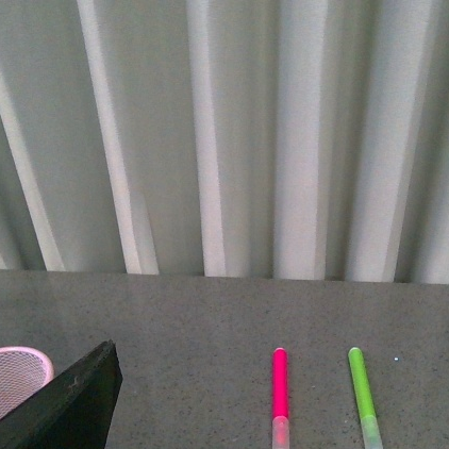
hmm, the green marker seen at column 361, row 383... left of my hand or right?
Right
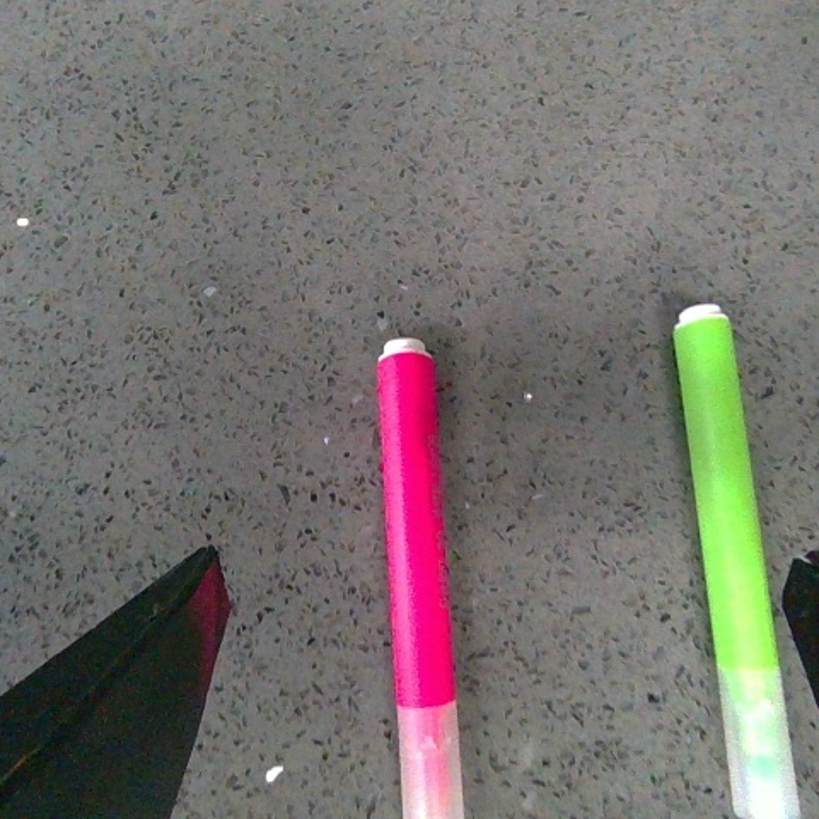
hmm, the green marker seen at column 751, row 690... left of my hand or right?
Right
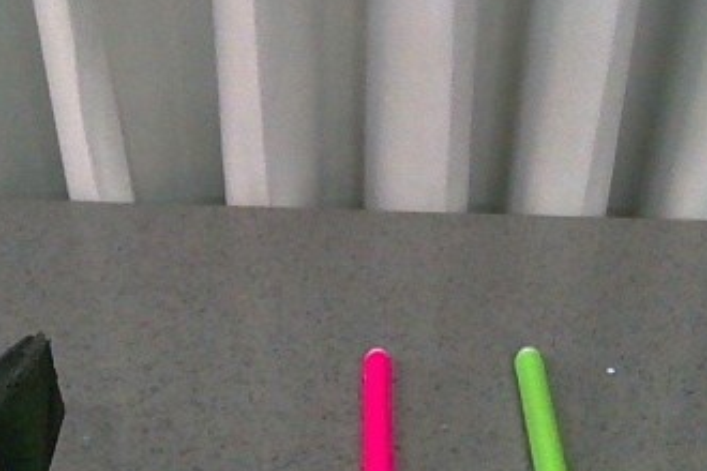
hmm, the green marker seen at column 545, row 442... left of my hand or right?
Right
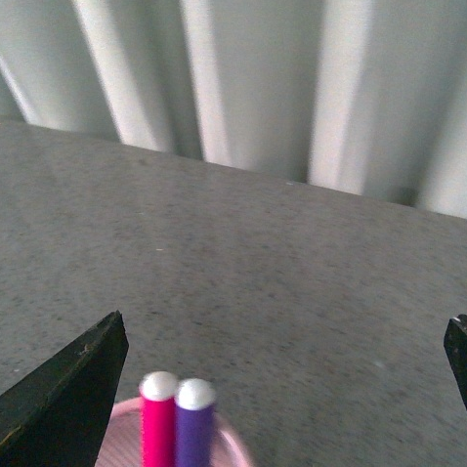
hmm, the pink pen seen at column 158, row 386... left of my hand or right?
Left
